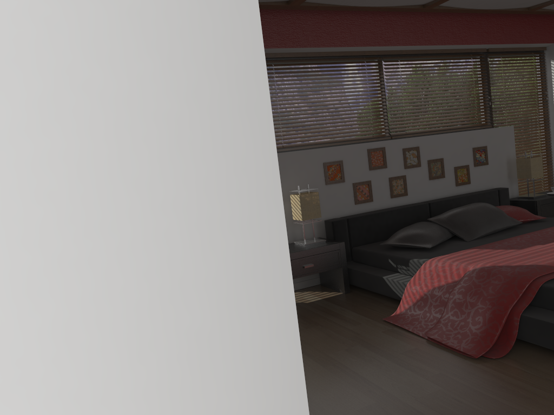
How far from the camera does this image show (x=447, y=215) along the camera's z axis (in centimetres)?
407

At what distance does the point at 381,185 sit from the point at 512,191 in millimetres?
1757

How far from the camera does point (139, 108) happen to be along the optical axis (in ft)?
1.34

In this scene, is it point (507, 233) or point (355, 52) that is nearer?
point (507, 233)

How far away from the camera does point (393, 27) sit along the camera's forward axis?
4655 millimetres

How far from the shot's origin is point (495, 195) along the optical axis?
491cm

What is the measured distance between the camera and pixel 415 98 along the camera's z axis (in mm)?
5009

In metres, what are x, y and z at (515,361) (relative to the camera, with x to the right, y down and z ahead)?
(1.19, 0.77, 2.38)

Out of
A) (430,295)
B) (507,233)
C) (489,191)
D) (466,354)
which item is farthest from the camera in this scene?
(489,191)

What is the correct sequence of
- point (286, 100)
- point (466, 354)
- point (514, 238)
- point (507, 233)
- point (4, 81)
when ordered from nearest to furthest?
point (4, 81)
point (466, 354)
point (514, 238)
point (507, 233)
point (286, 100)

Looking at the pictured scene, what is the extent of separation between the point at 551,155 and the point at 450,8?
258 cm

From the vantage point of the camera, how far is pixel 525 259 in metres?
2.90

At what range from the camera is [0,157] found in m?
0.37

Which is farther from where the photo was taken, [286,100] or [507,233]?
[286,100]

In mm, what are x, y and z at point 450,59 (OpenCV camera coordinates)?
(1880, -1611, 5203)

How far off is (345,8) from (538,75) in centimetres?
313

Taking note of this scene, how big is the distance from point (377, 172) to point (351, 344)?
208 cm

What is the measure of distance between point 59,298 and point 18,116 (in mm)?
146

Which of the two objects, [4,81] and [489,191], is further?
[489,191]

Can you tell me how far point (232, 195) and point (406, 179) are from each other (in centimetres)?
442

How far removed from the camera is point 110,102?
0.40 meters

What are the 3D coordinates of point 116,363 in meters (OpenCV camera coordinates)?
(-0.14, 0.13, 0.41)

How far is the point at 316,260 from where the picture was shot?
3772mm
